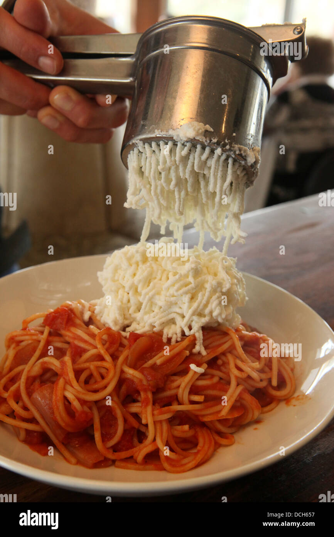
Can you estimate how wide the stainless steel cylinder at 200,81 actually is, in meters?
0.09 m.

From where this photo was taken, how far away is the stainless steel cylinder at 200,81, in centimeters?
37 cm.

